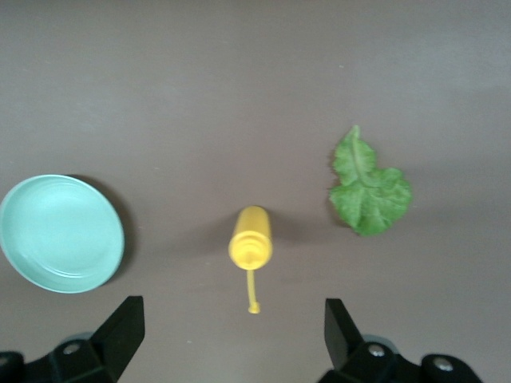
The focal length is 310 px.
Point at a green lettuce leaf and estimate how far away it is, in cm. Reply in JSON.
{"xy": [371, 199], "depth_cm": 48.0}
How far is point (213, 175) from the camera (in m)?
0.488
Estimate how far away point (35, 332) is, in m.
0.556
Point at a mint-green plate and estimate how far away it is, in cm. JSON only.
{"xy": [62, 235], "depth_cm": 50.9}
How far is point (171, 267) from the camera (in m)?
0.523
